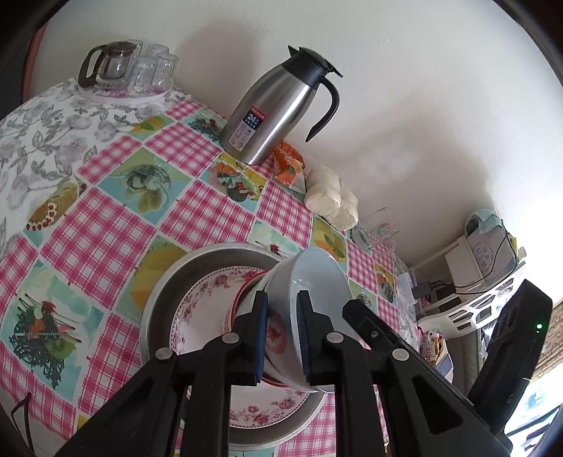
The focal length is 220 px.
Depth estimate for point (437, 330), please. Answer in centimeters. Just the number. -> 63.3
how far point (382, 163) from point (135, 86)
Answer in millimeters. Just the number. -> 677
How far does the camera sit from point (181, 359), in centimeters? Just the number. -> 6.7
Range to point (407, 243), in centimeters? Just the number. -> 74.4
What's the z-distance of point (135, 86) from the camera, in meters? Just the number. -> 0.296
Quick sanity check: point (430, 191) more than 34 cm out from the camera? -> Yep.
